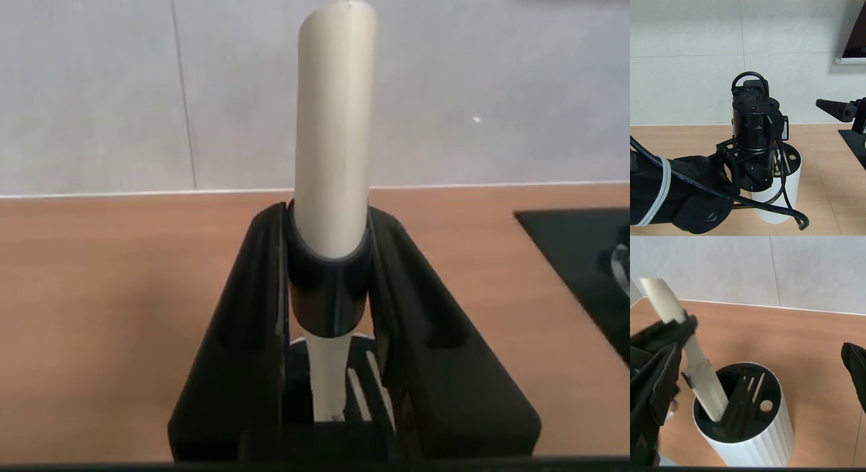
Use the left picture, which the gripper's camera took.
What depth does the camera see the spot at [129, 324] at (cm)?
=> Roughly 47.3 cm.
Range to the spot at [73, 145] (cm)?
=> It's roughly 61.7 cm from the lens.
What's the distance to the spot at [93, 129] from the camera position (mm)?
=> Maybe 604 mm.
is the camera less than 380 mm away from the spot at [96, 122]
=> No.
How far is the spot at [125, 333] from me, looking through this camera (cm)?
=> Roughly 46.4 cm.
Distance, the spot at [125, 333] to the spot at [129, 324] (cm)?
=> Around 1.3 cm, point to point.
